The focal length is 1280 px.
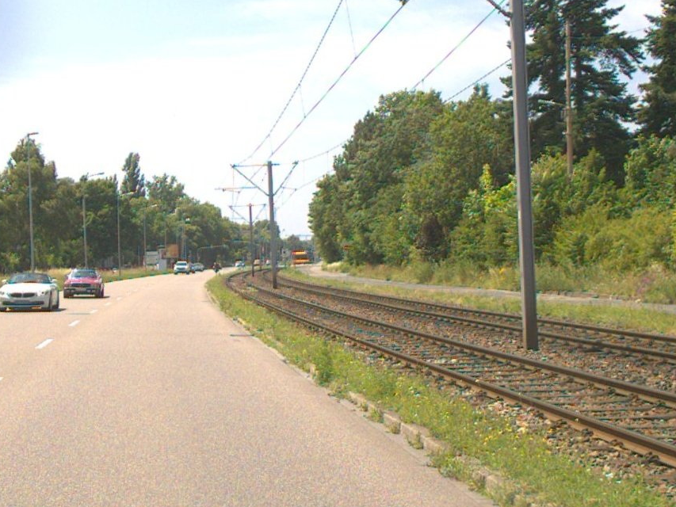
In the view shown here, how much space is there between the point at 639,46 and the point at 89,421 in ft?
239

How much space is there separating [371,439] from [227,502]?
10.5 feet

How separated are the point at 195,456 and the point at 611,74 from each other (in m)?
72.0

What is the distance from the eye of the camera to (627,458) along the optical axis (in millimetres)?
9983

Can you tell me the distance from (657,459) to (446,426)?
174cm

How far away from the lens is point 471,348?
2180 cm

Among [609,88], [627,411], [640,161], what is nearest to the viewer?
[627,411]

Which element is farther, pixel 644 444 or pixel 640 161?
pixel 640 161

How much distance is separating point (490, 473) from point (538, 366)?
9.24 meters

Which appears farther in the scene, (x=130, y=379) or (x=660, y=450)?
(x=130, y=379)

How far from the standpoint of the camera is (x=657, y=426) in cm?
1199

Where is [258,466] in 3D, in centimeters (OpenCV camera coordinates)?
(-59, 150, 945)

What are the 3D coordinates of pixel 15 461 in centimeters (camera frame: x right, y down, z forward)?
(-244, 150, 948)

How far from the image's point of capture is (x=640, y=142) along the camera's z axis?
7273cm

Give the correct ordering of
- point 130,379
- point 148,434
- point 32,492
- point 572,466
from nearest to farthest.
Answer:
point 32,492 → point 572,466 → point 148,434 → point 130,379

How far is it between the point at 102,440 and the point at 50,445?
24.7 inches

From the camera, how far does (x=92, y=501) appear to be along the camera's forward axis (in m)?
8.03

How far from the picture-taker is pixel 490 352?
68.7 ft

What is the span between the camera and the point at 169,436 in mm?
10998

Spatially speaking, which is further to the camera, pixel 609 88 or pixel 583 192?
pixel 609 88

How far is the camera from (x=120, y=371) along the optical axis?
57.5 ft

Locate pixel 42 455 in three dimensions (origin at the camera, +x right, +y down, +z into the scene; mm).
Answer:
(-2295, 1504, 9770)

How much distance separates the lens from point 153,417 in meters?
12.4
